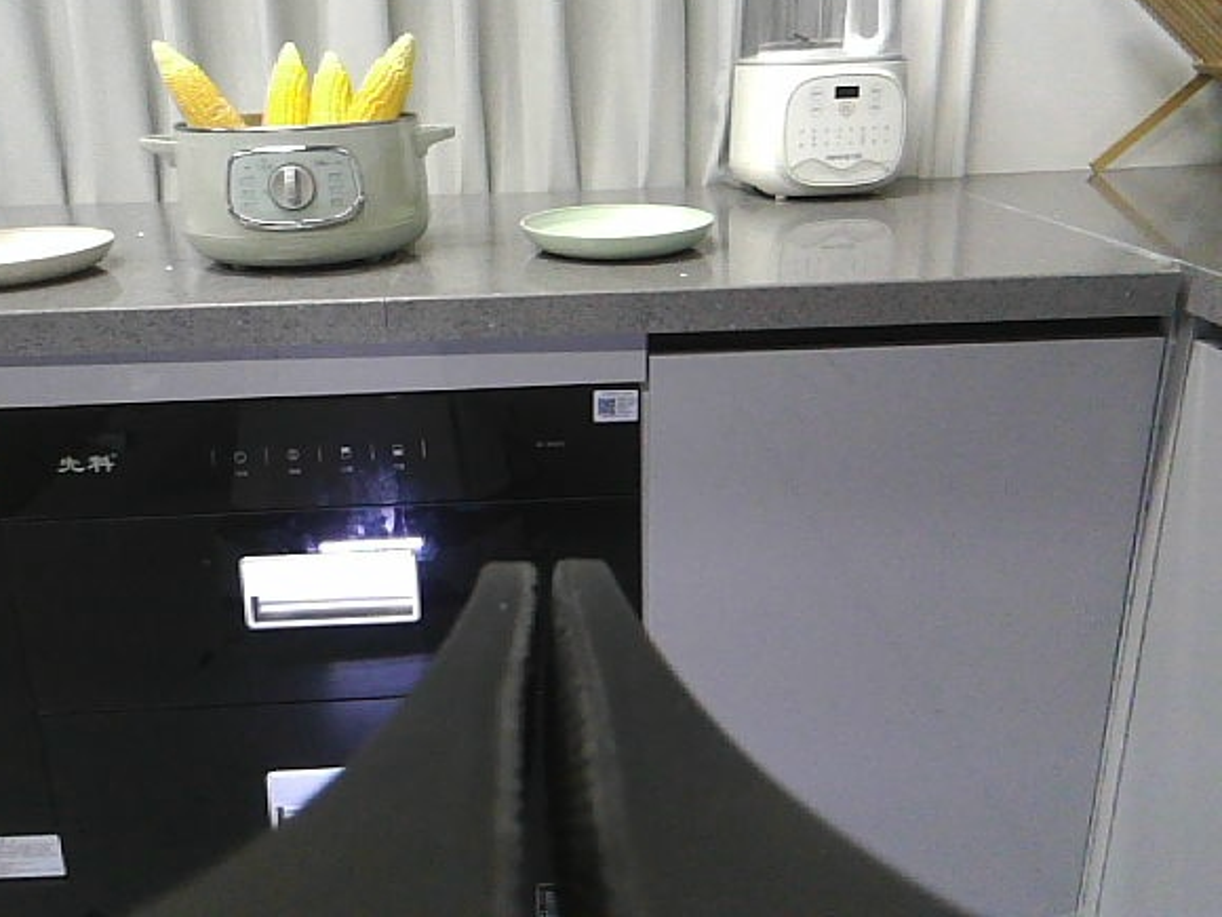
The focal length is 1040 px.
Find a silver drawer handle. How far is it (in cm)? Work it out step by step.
Position in the image: (327, 587)
Endpoints: (241, 588), (418, 580)
Apparent span = √((418 − 241)² + (588 − 580)²) = 177 px
True span ≈ 16.5 cm
Distance from the camera = focal length × true span ÷ apparent span = 1040 × 16.5 ÷ 177 = 96.9 cm
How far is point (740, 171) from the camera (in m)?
1.37
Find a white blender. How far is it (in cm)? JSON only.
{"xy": [818, 64], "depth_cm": 125.4}
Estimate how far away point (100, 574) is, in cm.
96.7
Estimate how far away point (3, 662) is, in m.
0.99
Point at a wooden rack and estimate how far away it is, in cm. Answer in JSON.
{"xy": [1168, 9], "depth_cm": 132.5}
